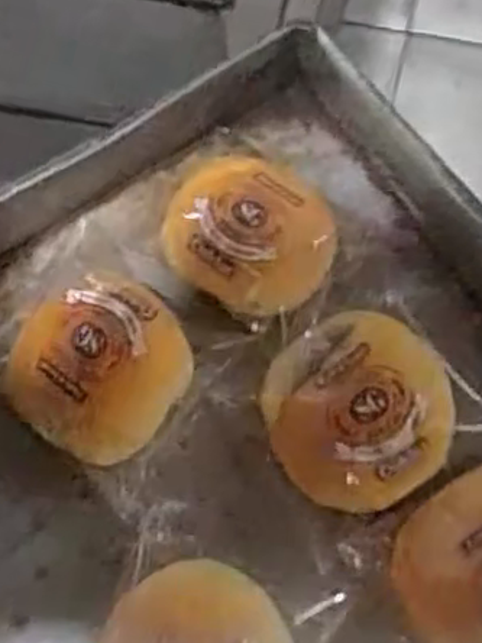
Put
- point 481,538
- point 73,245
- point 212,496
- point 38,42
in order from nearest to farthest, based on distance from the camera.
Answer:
point 481,538
point 212,496
point 73,245
point 38,42

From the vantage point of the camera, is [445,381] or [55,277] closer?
[445,381]

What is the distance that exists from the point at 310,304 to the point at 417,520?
123 mm

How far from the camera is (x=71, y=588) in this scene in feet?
1.578

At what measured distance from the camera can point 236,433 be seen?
493mm

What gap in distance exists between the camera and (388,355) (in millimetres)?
469

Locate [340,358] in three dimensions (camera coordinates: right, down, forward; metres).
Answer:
(0.050, 0.018, 0.469)

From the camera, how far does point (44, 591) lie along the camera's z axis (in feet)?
1.588

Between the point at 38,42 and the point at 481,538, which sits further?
the point at 38,42

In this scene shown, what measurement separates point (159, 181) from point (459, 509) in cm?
24.8

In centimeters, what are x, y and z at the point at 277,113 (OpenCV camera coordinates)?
(2.2, -12.4, 54.9)

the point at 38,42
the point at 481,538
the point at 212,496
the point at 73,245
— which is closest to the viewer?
the point at 481,538

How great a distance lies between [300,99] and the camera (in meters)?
0.541

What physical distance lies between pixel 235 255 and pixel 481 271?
131mm

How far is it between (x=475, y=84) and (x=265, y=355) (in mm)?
903

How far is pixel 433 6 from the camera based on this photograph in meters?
1.275

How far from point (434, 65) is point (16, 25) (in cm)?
72.0

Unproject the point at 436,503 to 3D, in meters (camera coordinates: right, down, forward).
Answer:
(0.094, 0.087, 0.452)

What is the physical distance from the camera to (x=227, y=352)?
1.616 feet

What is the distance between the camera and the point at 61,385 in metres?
0.473

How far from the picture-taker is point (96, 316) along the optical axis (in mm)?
475

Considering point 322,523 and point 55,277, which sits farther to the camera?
point 55,277

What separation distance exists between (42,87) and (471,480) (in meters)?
0.525
